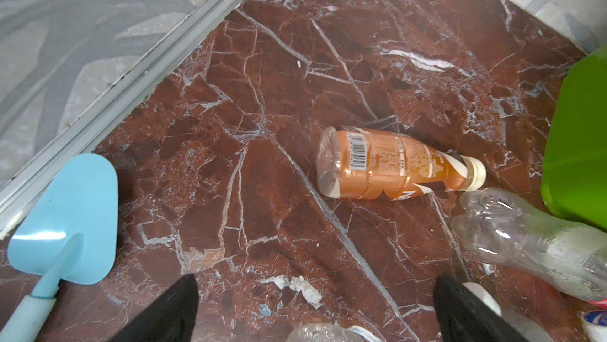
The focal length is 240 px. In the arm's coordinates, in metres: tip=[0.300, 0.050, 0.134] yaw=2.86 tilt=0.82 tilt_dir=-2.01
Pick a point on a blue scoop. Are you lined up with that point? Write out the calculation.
Blue scoop: pixel (62, 244)
Where the gripper would land if lowered vertically: (289, 265)
Error right in the image ≈ -0.176 m
Error up in the image ≈ 0.017 m
Image right, in the arm's axes = (cos(yaw), sin(yaw)) = (cos(2.86), sin(2.86)) = (-0.961, 0.278)
Image up, in the arm's axes = (-sin(yaw), cos(yaw)) = (-0.278, -0.961)
Move = error right * image right + error up * image up = -0.176 * (-0.961, 0.278) + 0.017 * (-0.278, -0.961) = (0.164, -0.065) m
Target = tip + move = (0.300, 0.050) + (0.164, -0.065) = (0.464, -0.015) m
Distance to move = sqrt(0.164^2 + (-0.065)^2) = 0.176 m
Lined up (within 0.02 m)? 0.176 >= 0.02, so no
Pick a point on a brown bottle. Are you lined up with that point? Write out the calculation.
Brown bottle: pixel (368, 162)
Where the gripper would land if lowered vertically: (289, 265)
Error right in the image ≈ 0.053 m
Error up in the image ≈ 0.071 m
Image right, in the arm's axes = (cos(yaw), sin(yaw)) = (cos(2.86), sin(2.86)) = (-0.961, 0.278)
Image up, in the arm's axes = (-sin(yaw), cos(yaw)) = (-0.278, -0.961)
Move = error right * image right + error up * image up = 0.053 * (-0.961, 0.278) + 0.071 * (-0.278, -0.961) = (-0.071, -0.053) m
Target = tip + move = (0.300, 0.050) + (-0.071, -0.053) = (0.229, -0.003) m
Distance to move = sqrt((-0.071)^2 + (-0.053)^2) = 0.089 m
Lined up (within 0.02 m)? 0.089 >= 0.02, so no
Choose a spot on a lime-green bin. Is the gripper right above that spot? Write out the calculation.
Lime-green bin: pixel (600, 161)
Where the gripper would land if lowered vertically: (289, 265)
Error right in the image ≈ 0.283 m
Error up in the image ≈ 0.082 m
Image right, in the arm's axes = (cos(yaw), sin(yaw)) = (cos(2.86), sin(2.86)) = (-0.961, 0.278)
Image up, in the arm's axes = (-sin(yaw), cos(yaw)) = (-0.278, -0.961)
Move = error right * image right + error up * image up = 0.283 * (-0.961, 0.278) + 0.082 * (-0.278, -0.961) = (-0.295, 0.000) m
Target = tip + move = (0.300, 0.050) + (-0.295, 0.000) = (0.005, 0.050) m
Distance to move = sqrt((-0.295)^2 + 0.000^2) = 0.295 m
Lined up (within 0.02 m)? 0.295 >= 0.02, so no
